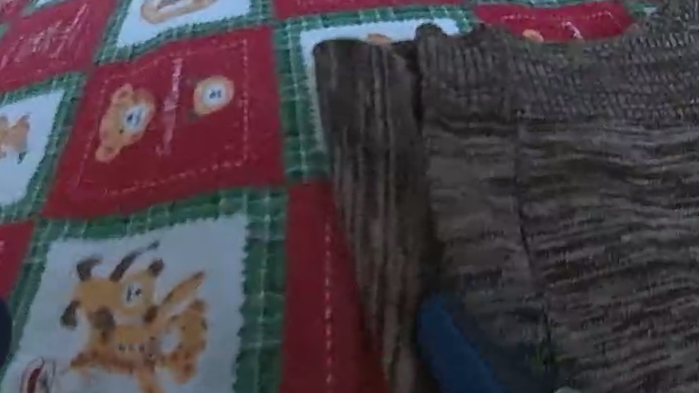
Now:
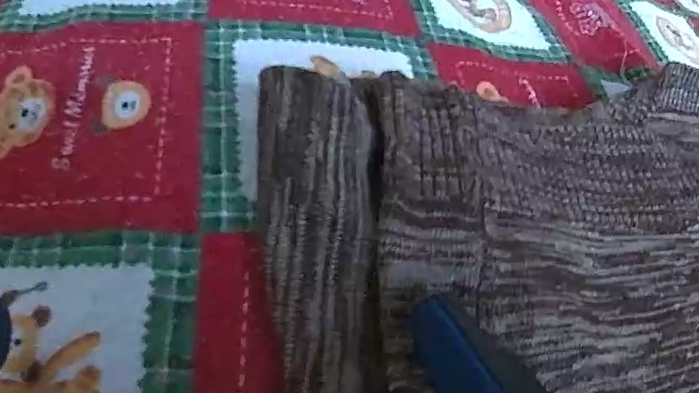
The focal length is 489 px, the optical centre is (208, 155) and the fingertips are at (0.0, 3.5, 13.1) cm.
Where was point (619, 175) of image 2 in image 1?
[659, 78]
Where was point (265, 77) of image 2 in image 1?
[316, 52]
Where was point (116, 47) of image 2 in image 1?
[201, 55]
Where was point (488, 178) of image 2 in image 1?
[518, 91]
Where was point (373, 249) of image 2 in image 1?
[421, 165]
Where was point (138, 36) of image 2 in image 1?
[217, 44]
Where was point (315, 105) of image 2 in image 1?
[357, 65]
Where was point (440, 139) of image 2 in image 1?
[474, 69]
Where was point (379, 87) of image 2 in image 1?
[417, 41]
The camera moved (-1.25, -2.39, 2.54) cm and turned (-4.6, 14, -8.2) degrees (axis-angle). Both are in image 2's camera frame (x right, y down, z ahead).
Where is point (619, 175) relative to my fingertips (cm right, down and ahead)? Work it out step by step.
Same point in image 1: (659, 78)
Lens distortion: too large to triangulate
Estimated depth: about 14.3 cm
Right of the camera: about 16.3 cm
Down from the camera: about 0.8 cm
Offset = (right, down, depth) - fingertips = (16.3, 0.8, 14.3) - (0.0, 3.5, 13.1) = (16.3, -2.7, 1.2) cm
Would the fingertips close on that exact spot? no
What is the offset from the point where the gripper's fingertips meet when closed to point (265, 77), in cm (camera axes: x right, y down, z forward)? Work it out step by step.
Same point in image 1: (316, 52)
Lens distortion: small
With the camera's turn undone = (316, 52) rotated by (4.6, -14, 8.2) degrees = (212, 22)
Parallax in y = 22 - 77 = -55 px
Pixels from centre = 22 - 155 = -133 px
Depth = (focal length * move down - pixels from centre * move ahead) / parallax = (489 * (-2.39) - (-133) * 2.54) / (-55) = (-1168.71 - (-337.82)) / (-55) = -830.89 / (-55) = 15.1 cm
Right of the camera = (x - centre x) * depth / focal length = (265 - 208) * 15.1 / 489 = 1.8 cm
Down from the camera = (y - centre y) * depth / focal length = (77 - 155) * 15.1 / 489 = -2.4 cm
Offset = (right, down, depth) - fingertips = (1.8, -2.4, 15.1) - (0.0, 3.5, 13.1) = (1.8, -5.9, 2.0) cm
Would the fingertips close on that exact spot? no
